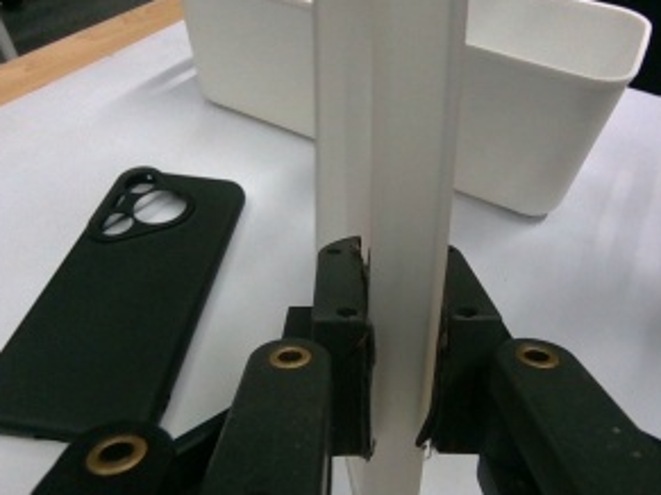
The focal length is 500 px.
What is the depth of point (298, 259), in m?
0.27
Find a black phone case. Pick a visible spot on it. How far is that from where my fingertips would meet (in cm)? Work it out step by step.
Where the fingertips would meet: at (380, 297), depth ≈ 11.4 cm
Black phone case: at (82, 373), depth ≈ 20.6 cm
Forward = object depth − fingertip depth = 20.6 − 11.4 = 9.2 cm
Right of the fingertips ≈ -11.7 cm
Down from the fingertips ≈ 3.8 cm
Distance = √(forward² + right² + down²) = √(9.2² + (-11.7)² + 3.8²) = 15.4 cm
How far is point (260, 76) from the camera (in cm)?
31.9
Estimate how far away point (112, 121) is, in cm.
34.9
